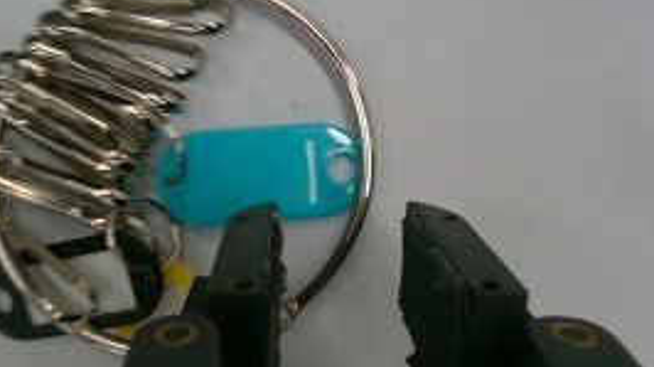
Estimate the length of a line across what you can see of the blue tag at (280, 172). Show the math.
Physical span ≈ 4.7 cm
Edges: (158, 182), (356, 167)
Span in pixels = √((356 - 158)² + (182 - 167)²) = 199 px
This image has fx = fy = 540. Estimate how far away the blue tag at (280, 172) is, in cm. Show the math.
Distance = focal length · physical span / span in pixels = 540 · 4.7 / 199 = 12.8 cm
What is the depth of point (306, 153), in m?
0.12
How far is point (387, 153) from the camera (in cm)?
12.9
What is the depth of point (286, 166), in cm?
12.5
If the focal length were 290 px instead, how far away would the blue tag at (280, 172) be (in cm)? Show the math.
Distance = focal length · physical span / span in pixels = 290 · 4.7 / 199 = 6.8 cm
